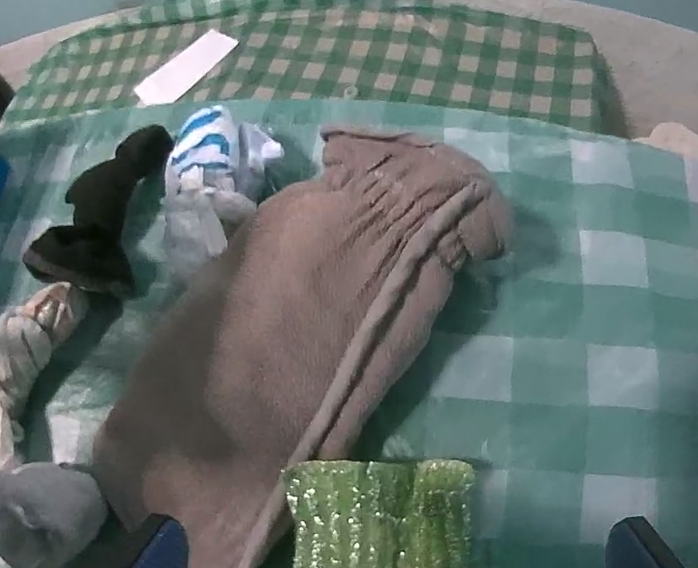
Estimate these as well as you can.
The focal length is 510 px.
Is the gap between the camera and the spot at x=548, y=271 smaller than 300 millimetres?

yes

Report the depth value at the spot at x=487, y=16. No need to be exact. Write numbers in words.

seven hundred fifty-five millimetres

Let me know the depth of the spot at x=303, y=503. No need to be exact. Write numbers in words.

one hundred seventy-four millimetres

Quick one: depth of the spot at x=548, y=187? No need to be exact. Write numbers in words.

two hundred forty-six millimetres

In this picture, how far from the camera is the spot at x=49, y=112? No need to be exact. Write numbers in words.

eight hundred eighty-six millimetres

